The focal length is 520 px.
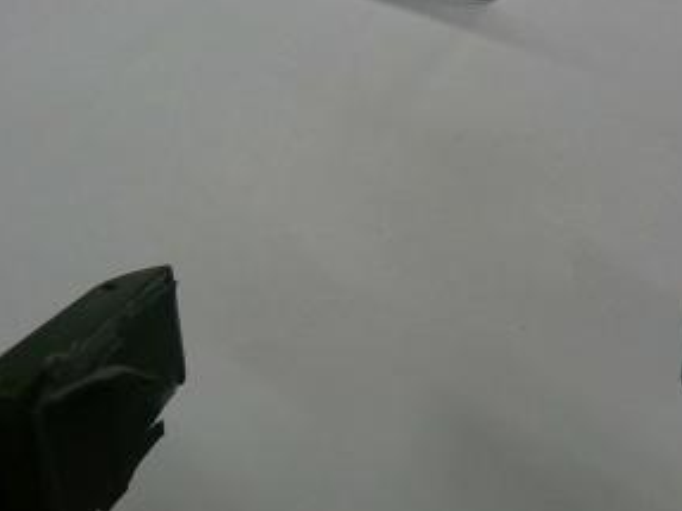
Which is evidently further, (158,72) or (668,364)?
(158,72)

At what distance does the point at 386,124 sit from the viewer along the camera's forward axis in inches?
8.32

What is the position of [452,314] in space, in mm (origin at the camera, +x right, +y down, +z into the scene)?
(37, 20, 169)

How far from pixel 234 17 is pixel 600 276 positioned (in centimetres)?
20.6

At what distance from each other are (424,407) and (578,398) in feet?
0.154

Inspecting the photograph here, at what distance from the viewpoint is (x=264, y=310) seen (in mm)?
180

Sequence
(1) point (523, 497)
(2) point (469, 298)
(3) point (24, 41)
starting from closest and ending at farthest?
(1) point (523, 497), (2) point (469, 298), (3) point (24, 41)

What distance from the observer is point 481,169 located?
0.637 feet

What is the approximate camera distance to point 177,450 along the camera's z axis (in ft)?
0.531

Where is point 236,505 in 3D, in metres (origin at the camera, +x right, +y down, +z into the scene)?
(-0.030, 0.073, 0.152)

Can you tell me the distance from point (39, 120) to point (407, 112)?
164mm

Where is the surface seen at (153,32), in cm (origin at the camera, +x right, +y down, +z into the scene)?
(-9.1, -10.9, 26.0)

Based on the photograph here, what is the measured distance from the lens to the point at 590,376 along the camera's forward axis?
0.153 metres

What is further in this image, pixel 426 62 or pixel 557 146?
pixel 426 62

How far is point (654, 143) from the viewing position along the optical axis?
188 mm

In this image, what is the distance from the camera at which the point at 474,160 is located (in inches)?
7.74

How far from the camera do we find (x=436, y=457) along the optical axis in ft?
0.490

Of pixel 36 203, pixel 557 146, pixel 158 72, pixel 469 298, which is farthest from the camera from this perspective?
pixel 158 72

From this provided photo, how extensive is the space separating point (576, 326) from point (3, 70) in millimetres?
281

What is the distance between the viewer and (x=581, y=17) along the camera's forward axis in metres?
0.225

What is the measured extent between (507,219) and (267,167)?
0.314ft

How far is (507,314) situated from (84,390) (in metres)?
0.132

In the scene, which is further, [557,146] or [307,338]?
[557,146]
